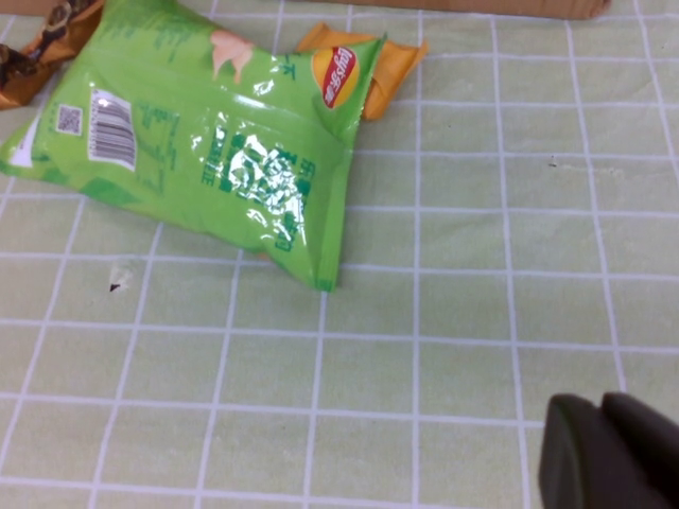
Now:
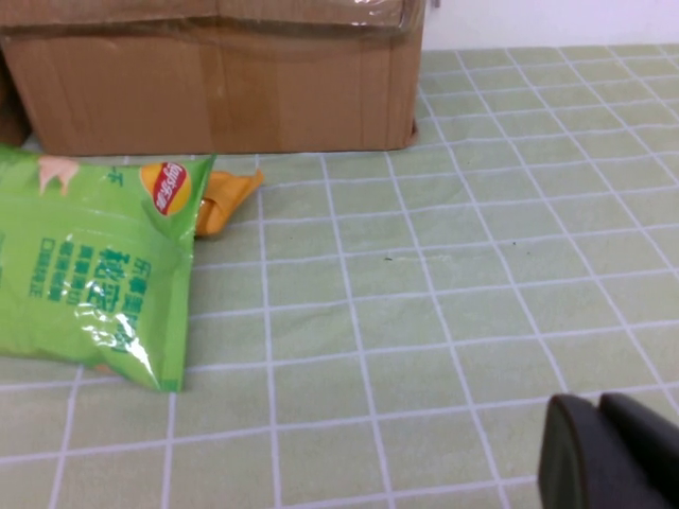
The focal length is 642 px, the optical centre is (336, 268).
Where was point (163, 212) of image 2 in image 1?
[330, 105]
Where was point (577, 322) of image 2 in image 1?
out of view
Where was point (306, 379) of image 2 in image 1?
[451, 292]
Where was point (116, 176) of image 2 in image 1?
[288, 67]
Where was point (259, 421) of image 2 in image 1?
[403, 329]
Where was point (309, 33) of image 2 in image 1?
out of view
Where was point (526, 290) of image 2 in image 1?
out of view
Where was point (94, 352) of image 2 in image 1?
[259, 245]
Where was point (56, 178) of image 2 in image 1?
[230, 63]
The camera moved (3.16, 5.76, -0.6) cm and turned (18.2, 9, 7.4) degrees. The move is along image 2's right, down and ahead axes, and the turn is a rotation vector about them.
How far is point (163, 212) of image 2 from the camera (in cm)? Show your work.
Same point in image 1: (330, 105)
Lens distortion: small
With the camera's turn undone = (330, 105) rotated by (-18.2, -9, -7.4) degrees = (222, 320)
Disparity in y = 320 - 212 = 108 px
Pixels from centre = 320 - 268 = 52 px
Depth = (focal length · move down - pixels from centre · move ahead) / disparity = (642 · 5.76 - 52 · (-0.6)) / 108 = (3697.92 - (-31.2)) / 108 = 3729.12 / 108 = 34.5 cm
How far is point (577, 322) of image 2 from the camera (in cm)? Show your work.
Same point in image 1: out of view, so can't triangulate
Depth by eye ≈ 36.2 cm
